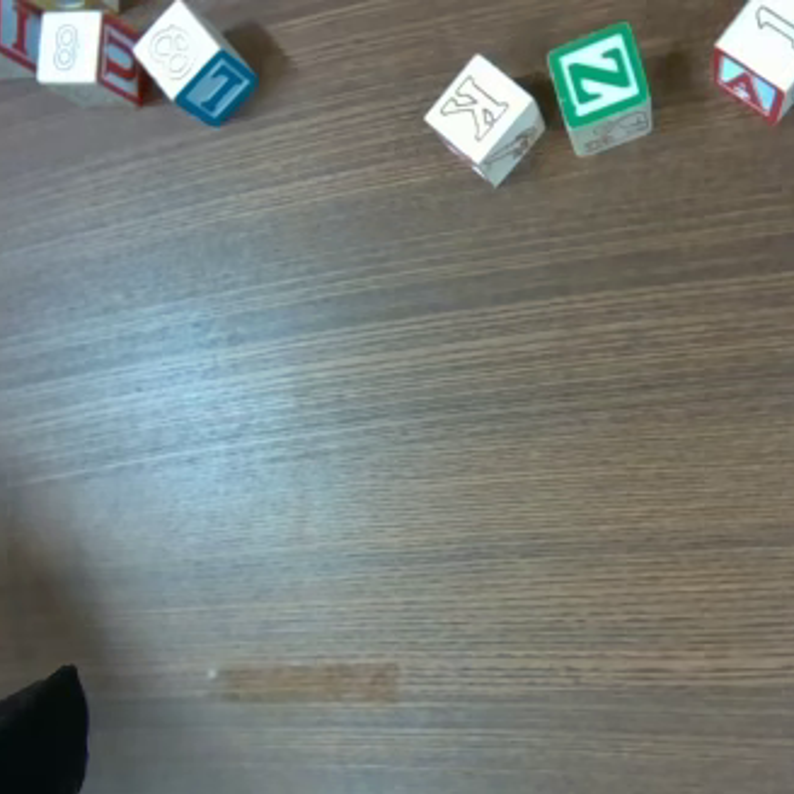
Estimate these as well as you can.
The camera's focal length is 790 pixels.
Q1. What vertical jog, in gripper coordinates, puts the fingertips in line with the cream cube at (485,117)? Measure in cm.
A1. Move 5.8 centimetres up.

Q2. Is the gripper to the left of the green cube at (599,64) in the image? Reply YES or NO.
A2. YES

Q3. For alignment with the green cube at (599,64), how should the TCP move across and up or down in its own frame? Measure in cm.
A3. It's 4.5 centimetres right and 7.5 centimetres up.

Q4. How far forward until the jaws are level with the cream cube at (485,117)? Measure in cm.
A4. 23.0 centimetres more.

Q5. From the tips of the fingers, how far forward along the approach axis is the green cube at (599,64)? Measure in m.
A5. About 0.227 metres.

